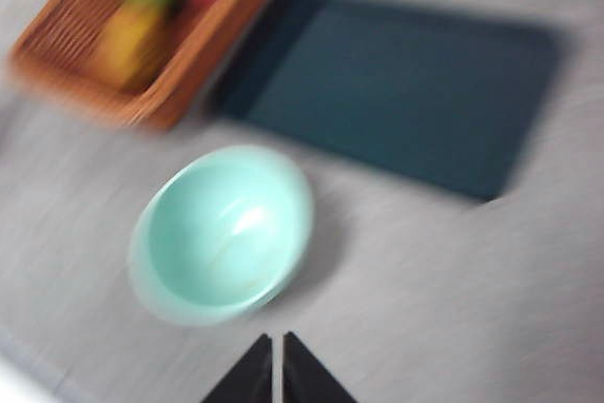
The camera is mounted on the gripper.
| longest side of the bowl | 16.8 centimetres |
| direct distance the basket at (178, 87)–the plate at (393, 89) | 18.3 centimetres |
